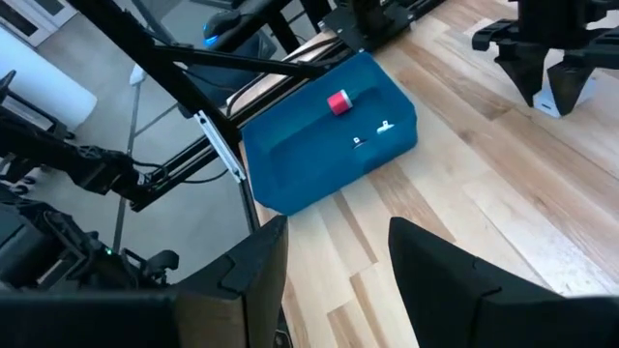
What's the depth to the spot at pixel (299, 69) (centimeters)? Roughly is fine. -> 59
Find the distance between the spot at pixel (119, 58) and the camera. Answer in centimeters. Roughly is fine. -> 481
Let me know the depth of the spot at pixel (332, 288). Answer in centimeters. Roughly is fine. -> 40
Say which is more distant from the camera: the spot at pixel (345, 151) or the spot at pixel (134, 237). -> spot at pixel (134, 237)
